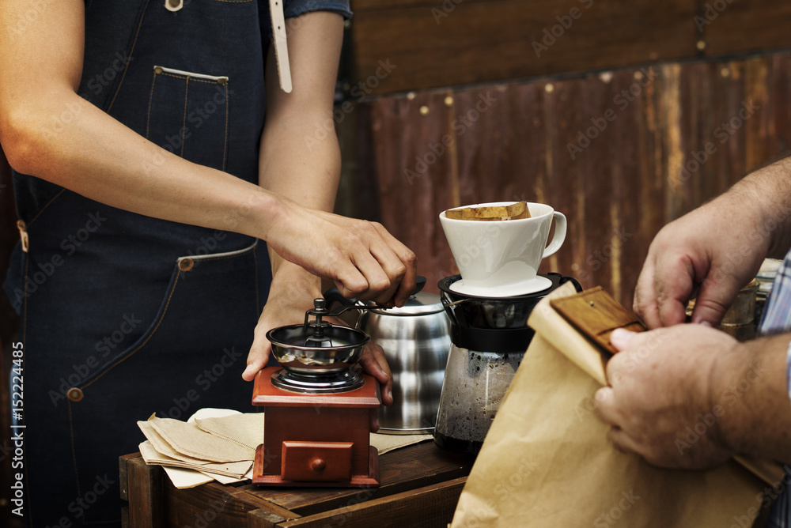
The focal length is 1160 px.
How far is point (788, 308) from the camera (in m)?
1.124
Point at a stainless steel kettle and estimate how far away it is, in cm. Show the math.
Position in the image: (410, 358)
Edges: (418, 432), (419, 277)
Size in the image = sqrt((419 - 418)^2 + (432 - 277)^2) = 155 px
Physical size: about 18.7 cm
Distance = focal length * physical size / size in the image = 1160 * 18.7 / 155 = 139.9 cm
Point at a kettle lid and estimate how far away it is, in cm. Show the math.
Position in the image: (415, 306)
Edges: (371, 311), (441, 301)
Size in the image = sqrt((441 - 371)^2 + (311 - 301)^2) = 71 px
Physical size: about 8.7 cm
Distance = focal length * physical size / size in the image = 1160 * 8.7 / 71 = 142.1 cm
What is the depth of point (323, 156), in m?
1.720
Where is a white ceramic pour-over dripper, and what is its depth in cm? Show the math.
Position in the image: (503, 250)
Edges: (457, 263), (565, 235)
Size in the image = sqrt((565 - 457)^2 + (263 - 235)^2) = 112 px
Physical size: about 12.1 cm
Distance = focal length * physical size / size in the image = 1160 * 12.1 / 112 = 125.3 cm
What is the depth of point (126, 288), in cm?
164.2
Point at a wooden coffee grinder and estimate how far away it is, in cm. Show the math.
Position in the image: (316, 408)
Edges: (316, 485), (317, 299)
Size in the image = sqrt((317 - 316)^2 + (485 - 299)^2) = 186 px
Physical size: about 19.7 cm
Distance = focal length * physical size / size in the image = 1160 * 19.7 / 186 = 122.9 cm
